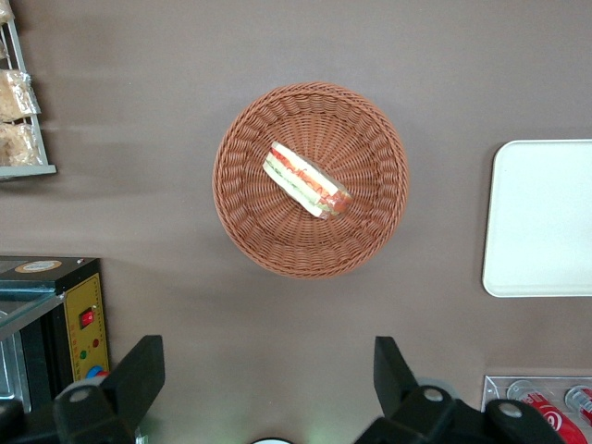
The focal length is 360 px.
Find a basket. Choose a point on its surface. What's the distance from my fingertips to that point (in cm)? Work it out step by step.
Where the fingertips would meet: pixel (271, 341), depth ≈ 16.3 cm
Basket: pixel (250, 231), depth ≈ 57.8 cm
Ahead = object depth - fingertip depth = 57.8 - 16.3 = 41.5 cm
Right of the fingertips ≈ -6.6 cm
Down from the fingertips ≈ -4.5 cm
Straight-line distance = sqrt(ahead^2 + right^2 + down^2) = sqrt(41.5^2 + (-6.6)^2 + (-4.5)^2) = 42.3 cm
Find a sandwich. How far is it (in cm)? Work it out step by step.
Location: (305, 179)
Edge pixels: (267, 155), (343, 212)
Size in pixels = sqrt((343 - 267)^2 + (212 - 155)^2) = 95 px
True size ≈ 14.2 cm
Depth = focal length * true size / size in pixels = 360 * 14.2 / 95 = 53.8 cm
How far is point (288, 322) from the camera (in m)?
0.64
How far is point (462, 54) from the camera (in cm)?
54.8
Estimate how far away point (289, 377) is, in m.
0.67
